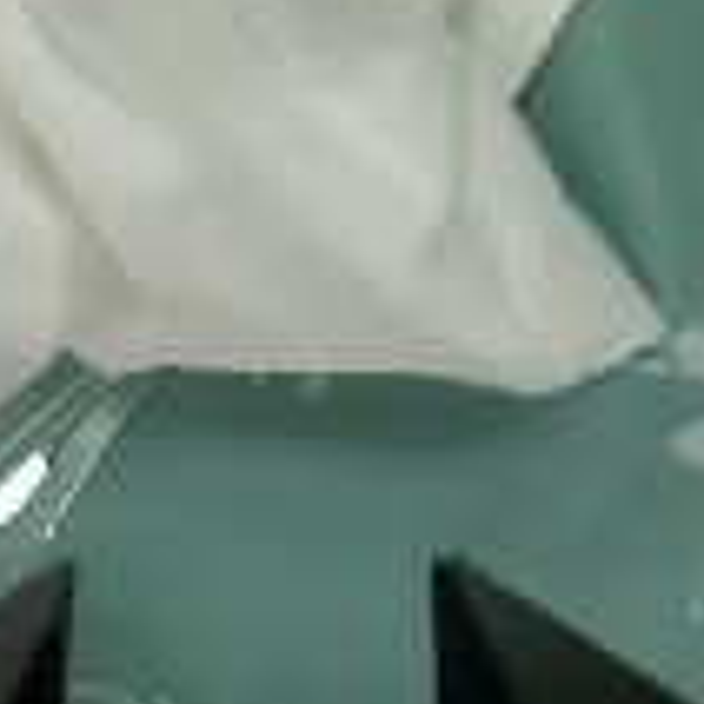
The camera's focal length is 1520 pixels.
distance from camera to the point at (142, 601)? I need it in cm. Roughly 36.9 cm.
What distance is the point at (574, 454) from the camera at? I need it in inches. Roughly 12.3 in.
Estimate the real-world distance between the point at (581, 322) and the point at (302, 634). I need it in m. Roughly 0.109 m.
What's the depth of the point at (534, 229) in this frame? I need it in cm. Roughly 29.4 cm.
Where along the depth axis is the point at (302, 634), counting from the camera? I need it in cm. Roughly 35.8 cm.
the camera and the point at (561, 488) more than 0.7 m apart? No.
